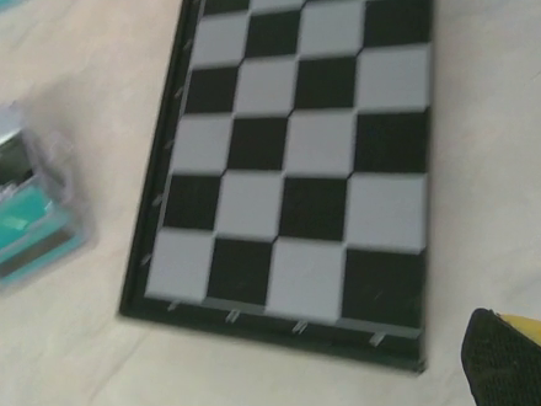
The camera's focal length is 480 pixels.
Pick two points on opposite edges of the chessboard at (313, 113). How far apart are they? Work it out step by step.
Physical size: about 17.8 cm
Endpoints: (161, 109), (430, 117)
Size in the image = sqrt((430 - 161)^2 + (117 - 109)^2) = 269 px
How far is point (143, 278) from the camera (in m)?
0.31
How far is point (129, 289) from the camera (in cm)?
30.9
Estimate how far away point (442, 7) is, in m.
0.33
